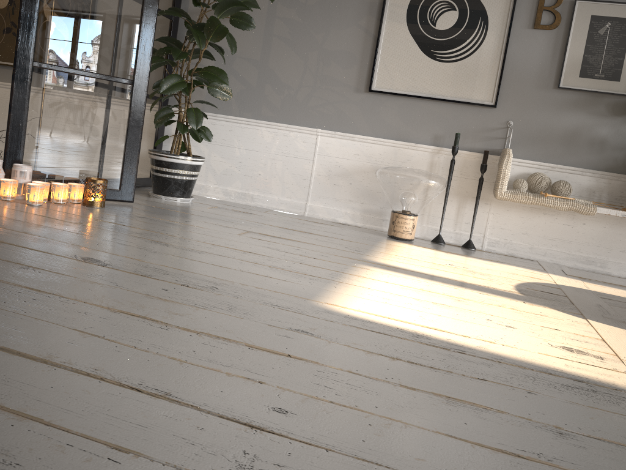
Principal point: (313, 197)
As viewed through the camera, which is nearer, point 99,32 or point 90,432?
point 90,432

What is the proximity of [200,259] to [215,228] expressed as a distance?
697 mm

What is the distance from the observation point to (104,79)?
2.83 m

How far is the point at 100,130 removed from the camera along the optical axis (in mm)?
2870

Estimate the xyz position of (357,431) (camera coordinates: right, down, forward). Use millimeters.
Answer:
(76, 400, 926)

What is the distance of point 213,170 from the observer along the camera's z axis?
3.90 m

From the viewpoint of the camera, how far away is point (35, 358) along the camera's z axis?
1.00m

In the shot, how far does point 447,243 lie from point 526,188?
58 cm

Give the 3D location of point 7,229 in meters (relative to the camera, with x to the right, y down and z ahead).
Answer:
(-1.12, 0.11, 1.98)

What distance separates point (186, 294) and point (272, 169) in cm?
229

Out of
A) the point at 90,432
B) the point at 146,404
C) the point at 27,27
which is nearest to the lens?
the point at 90,432

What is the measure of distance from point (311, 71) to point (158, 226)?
1692 millimetres

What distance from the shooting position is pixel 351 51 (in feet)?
11.8

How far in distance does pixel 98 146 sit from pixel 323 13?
173cm

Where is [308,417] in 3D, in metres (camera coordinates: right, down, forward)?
(-0.01, 0.38, 0.95)

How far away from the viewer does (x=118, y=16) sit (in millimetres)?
2825

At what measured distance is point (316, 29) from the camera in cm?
365

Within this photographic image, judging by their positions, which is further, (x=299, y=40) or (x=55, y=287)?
(x=299, y=40)

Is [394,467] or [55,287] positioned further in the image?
[55,287]

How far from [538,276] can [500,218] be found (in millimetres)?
714

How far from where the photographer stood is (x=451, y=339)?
4.97 feet

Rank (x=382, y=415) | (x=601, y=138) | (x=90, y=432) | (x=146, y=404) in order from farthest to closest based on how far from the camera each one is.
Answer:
(x=601, y=138) → (x=382, y=415) → (x=146, y=404) → (x=90, y=432)

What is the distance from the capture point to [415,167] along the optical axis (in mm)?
3522
